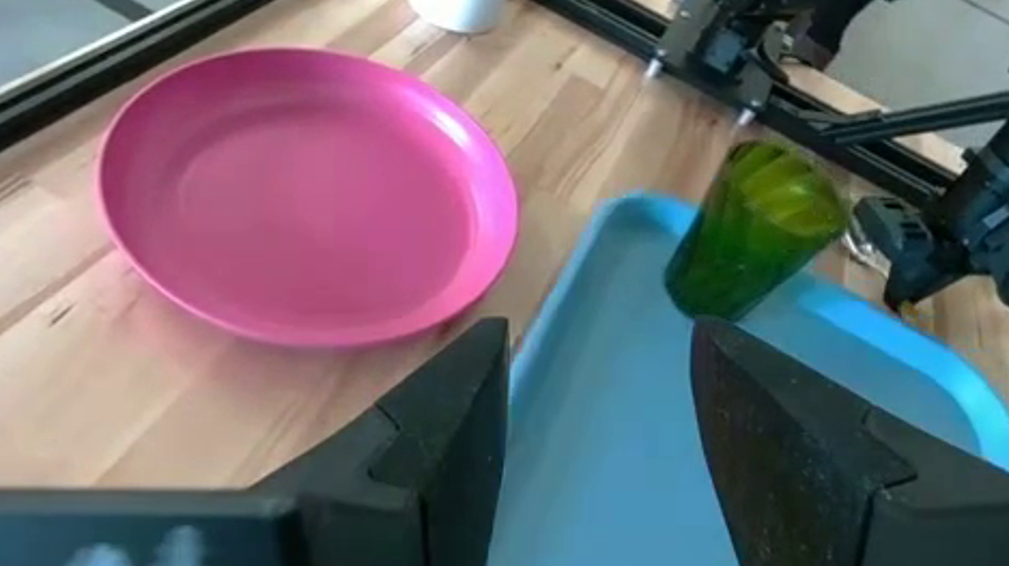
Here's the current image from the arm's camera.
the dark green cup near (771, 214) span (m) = 0.13
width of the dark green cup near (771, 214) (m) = 0.08
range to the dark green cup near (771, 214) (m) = 0.47
